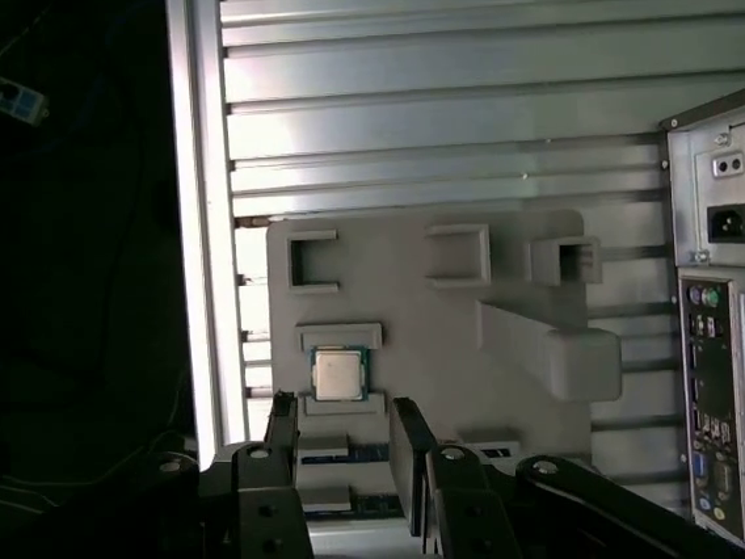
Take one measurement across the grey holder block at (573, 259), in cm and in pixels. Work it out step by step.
True size ≈ 4.6 cm
Edges: (528, 263), (601, 258)
Size in the image = √((601 − 528)² + (263 − 258)²) = 73 px
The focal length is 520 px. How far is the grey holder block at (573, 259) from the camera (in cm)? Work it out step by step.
Depth = focal length × true size ÷ size in the image = 520 × 4.6 ÷ 73 = 32.8 cm
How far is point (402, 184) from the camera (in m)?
0.363
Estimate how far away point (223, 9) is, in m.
0.363
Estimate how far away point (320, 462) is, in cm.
33.2
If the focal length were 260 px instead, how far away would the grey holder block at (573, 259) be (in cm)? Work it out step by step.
Depth = focal length × true size ÷ size in the image = 260 × 4.6 ÷ 73 = 16.4 cm
